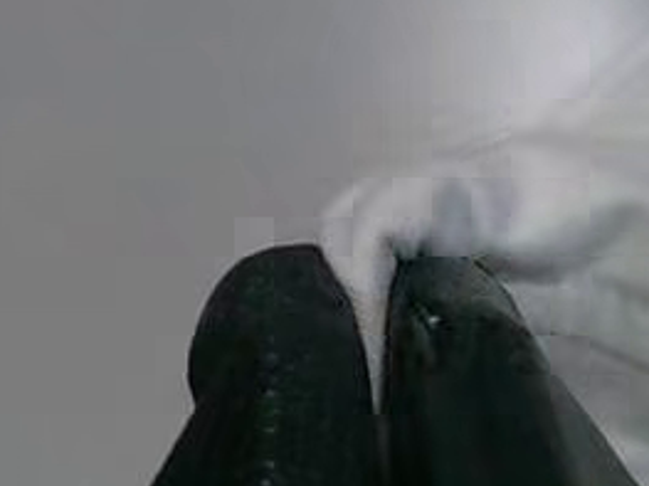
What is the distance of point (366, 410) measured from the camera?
0.229ft

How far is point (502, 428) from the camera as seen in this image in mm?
65

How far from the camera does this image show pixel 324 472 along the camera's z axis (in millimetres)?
63

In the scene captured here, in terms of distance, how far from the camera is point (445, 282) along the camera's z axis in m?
0.082

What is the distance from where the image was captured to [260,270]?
0.082 m

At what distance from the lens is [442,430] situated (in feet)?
0.217

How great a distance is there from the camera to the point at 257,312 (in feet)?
0.249

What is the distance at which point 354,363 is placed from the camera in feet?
0.238

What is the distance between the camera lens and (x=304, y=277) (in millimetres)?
80
